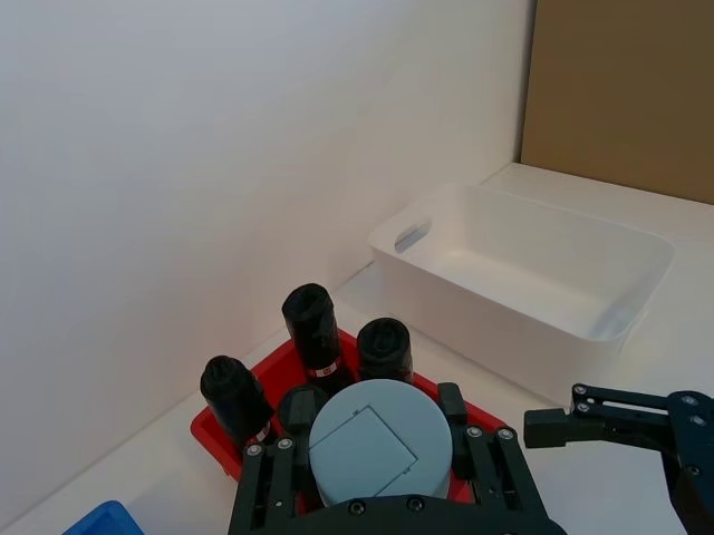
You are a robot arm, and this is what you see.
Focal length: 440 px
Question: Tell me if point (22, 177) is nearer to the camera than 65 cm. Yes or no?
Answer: Yes

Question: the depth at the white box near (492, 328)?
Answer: 44.2 cm

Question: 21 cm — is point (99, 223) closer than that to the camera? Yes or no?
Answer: No

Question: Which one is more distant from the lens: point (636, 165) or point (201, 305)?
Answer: Point (636, 165)

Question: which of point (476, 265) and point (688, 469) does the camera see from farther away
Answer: Point (476, 265)

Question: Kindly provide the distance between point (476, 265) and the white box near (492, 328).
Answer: 21.0 cm

